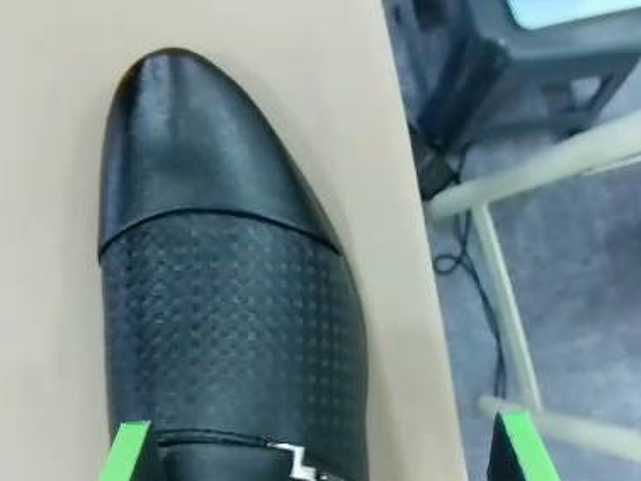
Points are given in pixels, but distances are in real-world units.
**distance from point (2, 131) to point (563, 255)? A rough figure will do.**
~104 cm.

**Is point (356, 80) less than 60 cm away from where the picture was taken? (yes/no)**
Yes.

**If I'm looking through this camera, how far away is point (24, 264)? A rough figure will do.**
~25 cm.

